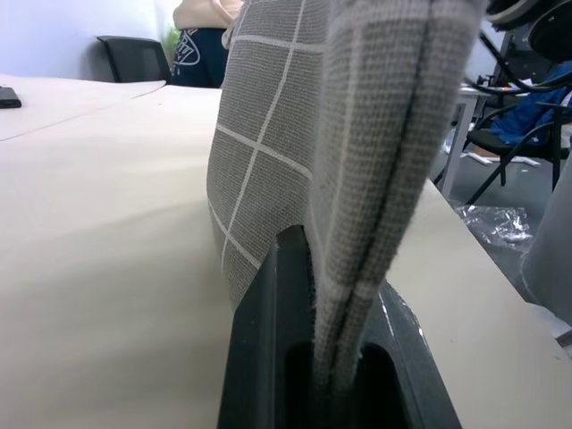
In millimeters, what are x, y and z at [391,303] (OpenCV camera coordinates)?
(21, 17, 68)

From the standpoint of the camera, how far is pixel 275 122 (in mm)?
105

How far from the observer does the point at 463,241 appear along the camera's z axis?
0.229 meters

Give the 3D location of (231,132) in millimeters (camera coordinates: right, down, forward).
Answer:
(-20, -30, 127)

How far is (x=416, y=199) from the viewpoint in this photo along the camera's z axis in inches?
2.29

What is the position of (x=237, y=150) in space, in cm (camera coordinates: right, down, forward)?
(-1.7, -2.2, 12.1)

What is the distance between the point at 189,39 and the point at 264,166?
39.23 inches

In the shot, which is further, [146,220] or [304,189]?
[146,220]

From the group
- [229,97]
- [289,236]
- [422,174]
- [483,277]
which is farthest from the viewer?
[483,277]

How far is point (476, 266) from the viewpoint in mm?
205

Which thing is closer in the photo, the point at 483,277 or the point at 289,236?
the point at 289,236

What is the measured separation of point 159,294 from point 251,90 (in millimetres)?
98

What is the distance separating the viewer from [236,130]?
4.86 inches

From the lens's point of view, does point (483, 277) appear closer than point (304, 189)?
No

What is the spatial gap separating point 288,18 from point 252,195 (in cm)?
5.5

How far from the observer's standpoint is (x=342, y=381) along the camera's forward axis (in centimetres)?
6.1

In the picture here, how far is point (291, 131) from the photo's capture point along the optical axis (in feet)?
0.325

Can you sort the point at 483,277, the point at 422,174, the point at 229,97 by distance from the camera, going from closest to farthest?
the point at 422,174 → the point at 229,97 → the point at 483,277

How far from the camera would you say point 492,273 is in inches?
7.87

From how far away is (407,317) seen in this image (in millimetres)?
67

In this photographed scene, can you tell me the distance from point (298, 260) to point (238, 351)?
0.021 m

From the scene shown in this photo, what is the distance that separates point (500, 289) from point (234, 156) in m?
0.159

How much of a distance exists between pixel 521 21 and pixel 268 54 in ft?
0.905
